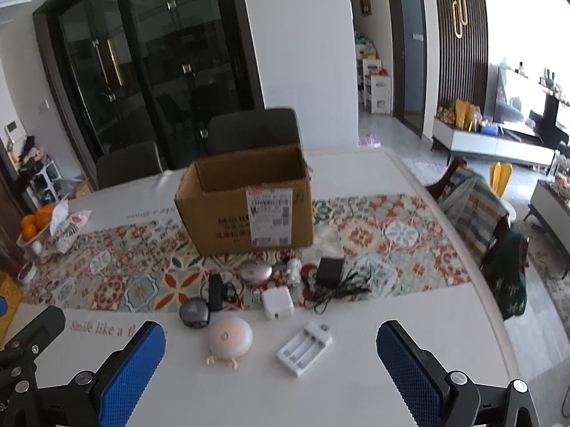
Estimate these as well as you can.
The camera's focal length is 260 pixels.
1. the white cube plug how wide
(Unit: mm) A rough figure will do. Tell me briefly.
Edge to edge, the white cube plug spans 46mm.
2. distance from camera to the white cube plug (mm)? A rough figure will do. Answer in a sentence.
By my estimate, the white cube plug is 394mm from the camera.
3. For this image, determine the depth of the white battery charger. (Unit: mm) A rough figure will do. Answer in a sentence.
The camera sees the white battery charger at a depth of 358mm.
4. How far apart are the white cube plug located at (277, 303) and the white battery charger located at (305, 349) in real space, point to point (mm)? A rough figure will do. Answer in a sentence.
From the white cube plug to the white battery charger it is 83mm.
